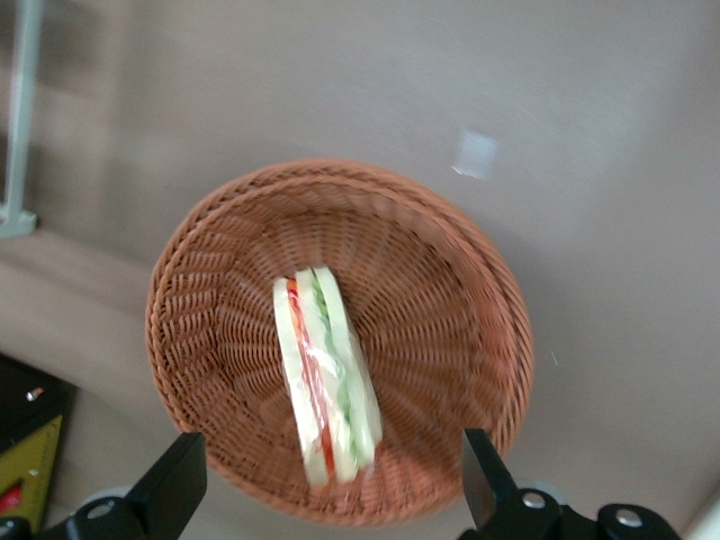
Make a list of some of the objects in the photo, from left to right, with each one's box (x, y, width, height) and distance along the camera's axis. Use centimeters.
1. black and yellow box: [0, 353, 73, 179], 39.6 cm
2. light blue metal stand: [0, 0, 43, 238], 37.9 cm
3. brown wicker basket: [147, 160, 386, 365], 34.9 cm
4. wrapped sandwich: [273, 267, 108, 218], 28.2 cm

